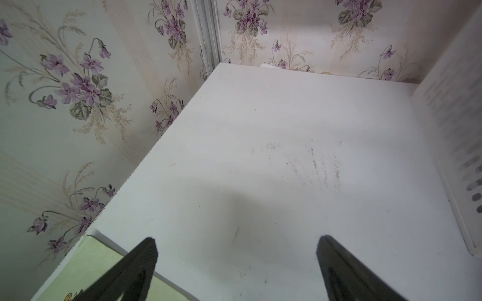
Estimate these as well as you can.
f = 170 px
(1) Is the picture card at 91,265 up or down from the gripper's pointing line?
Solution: It's down in the gripper's frame.
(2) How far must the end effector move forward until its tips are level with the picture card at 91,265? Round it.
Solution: About 5 centimetres.
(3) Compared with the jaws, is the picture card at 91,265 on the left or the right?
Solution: It's left for the picture card at 91,265.
